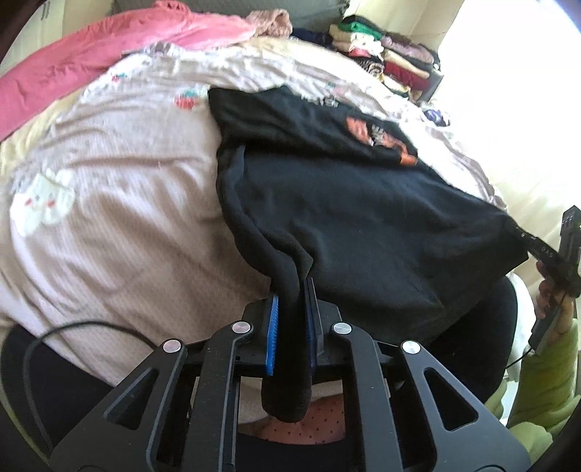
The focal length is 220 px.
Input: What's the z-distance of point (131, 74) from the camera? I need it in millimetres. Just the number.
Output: 358
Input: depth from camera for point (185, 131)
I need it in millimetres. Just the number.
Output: 243
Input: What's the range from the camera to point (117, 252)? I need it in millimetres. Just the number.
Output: 140
